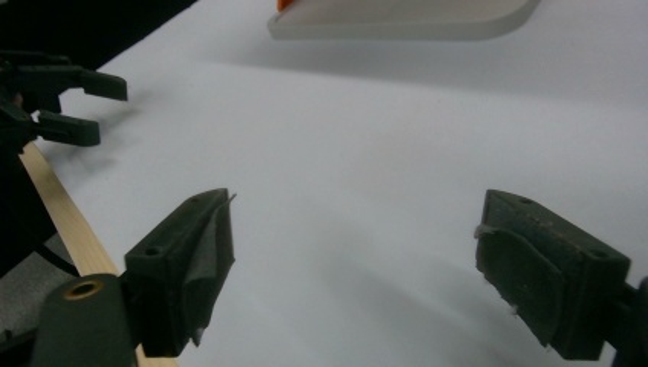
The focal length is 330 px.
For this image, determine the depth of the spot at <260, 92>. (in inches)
10.7 inches.

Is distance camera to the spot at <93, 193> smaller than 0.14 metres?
No

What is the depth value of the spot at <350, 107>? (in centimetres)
The spot at <350, 107> sits about 21.2 centimetres away.

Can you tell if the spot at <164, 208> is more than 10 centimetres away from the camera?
Yes

